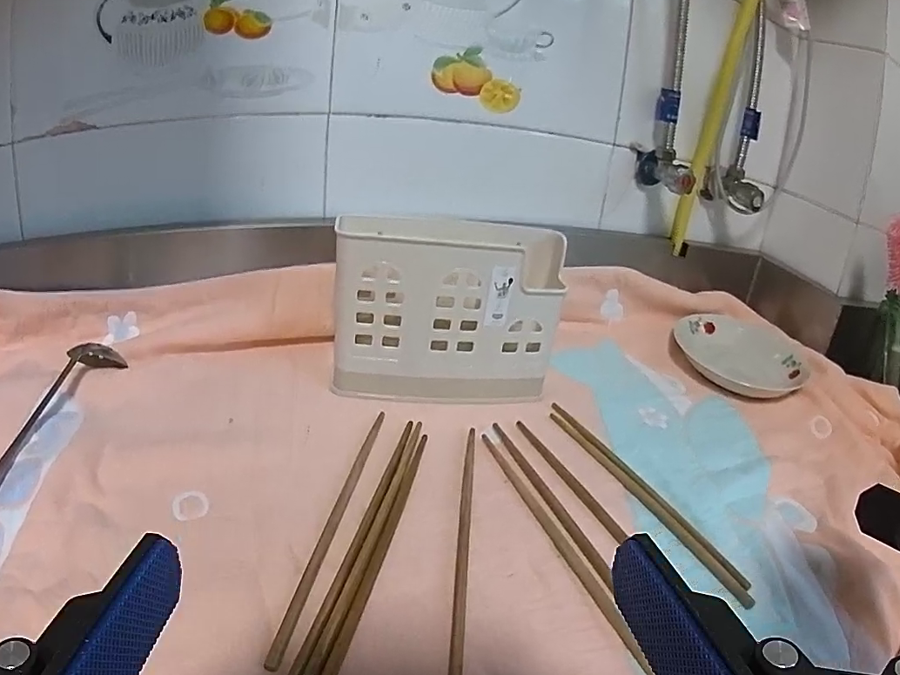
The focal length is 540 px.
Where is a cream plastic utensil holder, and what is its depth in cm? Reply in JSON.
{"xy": [446, 310], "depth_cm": 42.2}
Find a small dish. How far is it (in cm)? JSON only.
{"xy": [742, 357], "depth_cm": 57.5}
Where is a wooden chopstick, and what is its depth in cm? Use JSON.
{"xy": [365, 451], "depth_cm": 39.5}
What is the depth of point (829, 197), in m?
0.529
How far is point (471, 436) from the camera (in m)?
0.420
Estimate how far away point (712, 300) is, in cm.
62.9
